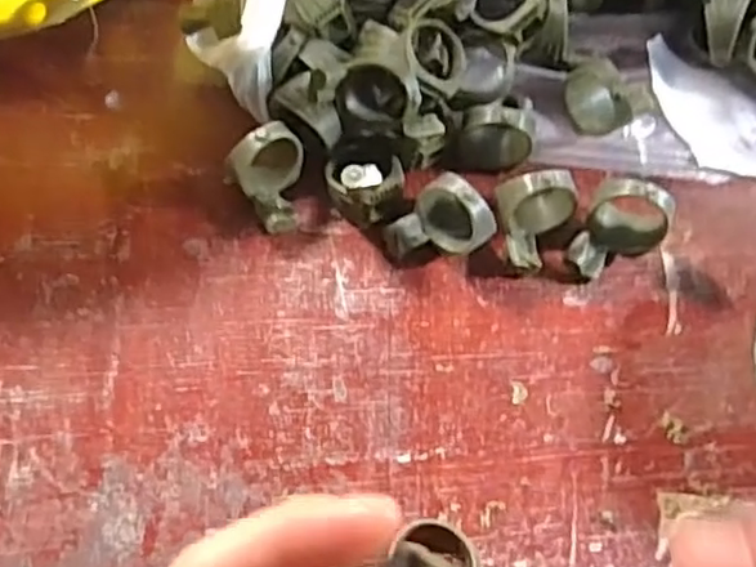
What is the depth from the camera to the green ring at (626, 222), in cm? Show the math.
Edges: (641, 178), (588, 281)
Actual size parallel to the image plane ≈ 3.6 cm
Size in the image = √((641 − 588)² + (281 − 178)²) = 116 px
Focal length ≈ 810 px
Distance from the camera = focal length × actual size ÷ size in the image = 810 × 3.6 ÷ 116 = 25.1 cm
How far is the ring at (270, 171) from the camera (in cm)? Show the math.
Edges: (273, 120), (273, 235)
Actual size parallel to the image plane ≈ 3.6 cm
Size in the image = 235 − 120 = 115 px
Distance from the camera = focal length × actual size ÷ size in the image = 810 × 3.6 ÷ 115 = 25.4 cm
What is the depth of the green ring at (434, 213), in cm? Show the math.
Edges: (393, 260), (470, 183)
Actual size parallel to the image plane ≈ 3.4 cm
Size in the image = √((470 − 393)² + (260 − 183)²) = 109 px
Distance from the camera = focal length × actual size ÷ size in the image = 810 × 3.4 ÷ 109 = 25.3 cm
